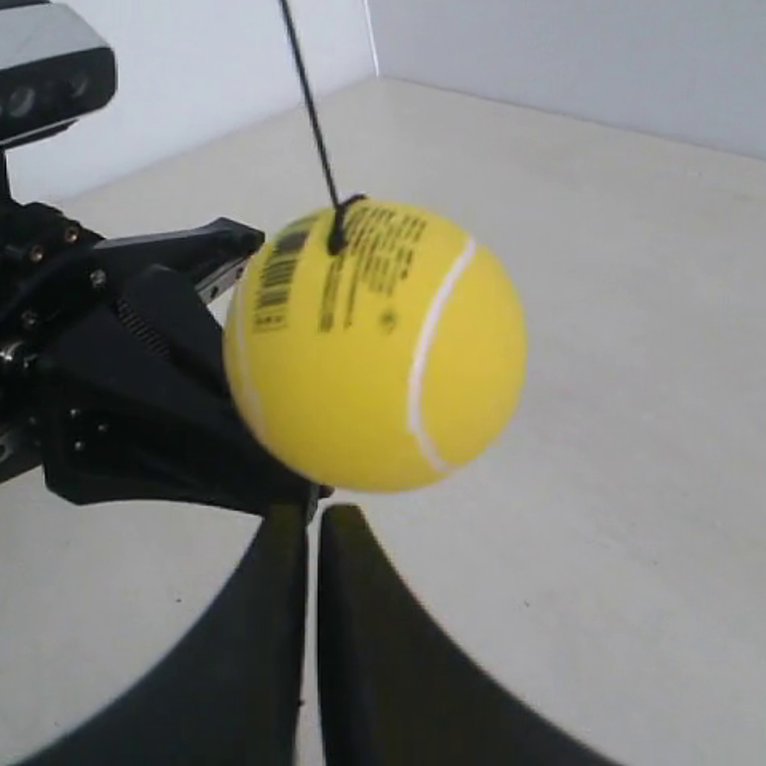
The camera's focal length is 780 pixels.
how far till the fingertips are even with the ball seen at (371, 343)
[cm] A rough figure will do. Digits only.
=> 1
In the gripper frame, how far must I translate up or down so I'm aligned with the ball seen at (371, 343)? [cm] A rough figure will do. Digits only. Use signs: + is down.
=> -3
